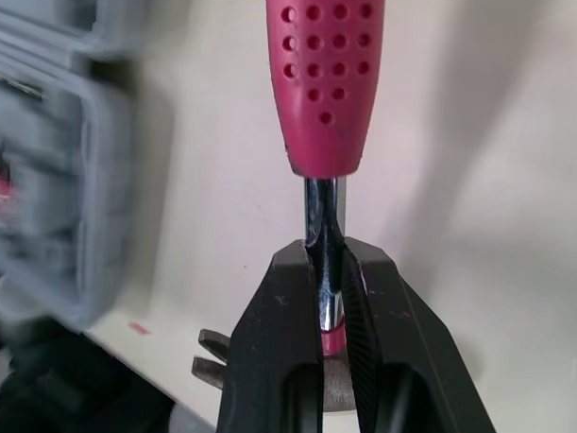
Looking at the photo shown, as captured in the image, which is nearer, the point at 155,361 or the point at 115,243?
the point at 115,243

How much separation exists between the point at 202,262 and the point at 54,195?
0.266 ft

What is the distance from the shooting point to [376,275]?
7.5cm

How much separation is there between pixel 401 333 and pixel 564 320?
0.065 m

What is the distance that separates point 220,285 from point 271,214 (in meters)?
0.043

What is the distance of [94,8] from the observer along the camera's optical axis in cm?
13.4

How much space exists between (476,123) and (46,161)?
0.178 metres

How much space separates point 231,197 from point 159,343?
0.317 ft

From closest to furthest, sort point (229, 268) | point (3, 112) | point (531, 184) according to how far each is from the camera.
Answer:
point (531, 184) → point (229, 268) → point (3, 112)

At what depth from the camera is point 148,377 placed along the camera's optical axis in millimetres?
203

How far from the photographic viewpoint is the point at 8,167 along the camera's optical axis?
0.196 metres

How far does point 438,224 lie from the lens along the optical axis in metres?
0.107

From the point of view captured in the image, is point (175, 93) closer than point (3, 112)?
Yes

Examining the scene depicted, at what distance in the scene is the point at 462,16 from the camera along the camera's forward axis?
9.0cm

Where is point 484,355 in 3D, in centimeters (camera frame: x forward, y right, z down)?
(11.0, 5.9, 4.2)

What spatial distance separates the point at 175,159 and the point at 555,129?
0.412 feet

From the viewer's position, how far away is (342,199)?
85mm

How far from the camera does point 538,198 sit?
9.3 cm

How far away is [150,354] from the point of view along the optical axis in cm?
19.5

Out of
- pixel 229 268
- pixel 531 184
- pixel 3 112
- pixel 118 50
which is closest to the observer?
pixel 531 184

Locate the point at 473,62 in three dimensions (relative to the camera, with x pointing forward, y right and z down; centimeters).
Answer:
(9.2, 4.6, -3.8)

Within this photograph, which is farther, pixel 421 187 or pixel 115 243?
pixel 115 243

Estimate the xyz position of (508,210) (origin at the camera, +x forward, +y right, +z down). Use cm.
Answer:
(9.7, 5.9, -0.2)
